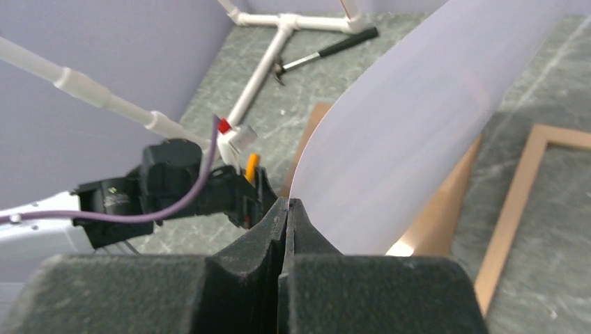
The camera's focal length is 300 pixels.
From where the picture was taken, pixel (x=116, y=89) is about 707 millimeters away.
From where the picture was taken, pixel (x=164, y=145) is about 378 millimeters away.
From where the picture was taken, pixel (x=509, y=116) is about 442 millimeters away.
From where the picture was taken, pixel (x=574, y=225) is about 365 millimeters away.
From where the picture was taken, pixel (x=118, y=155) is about 752 millimeters away.
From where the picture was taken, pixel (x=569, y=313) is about 341 millimeters away.
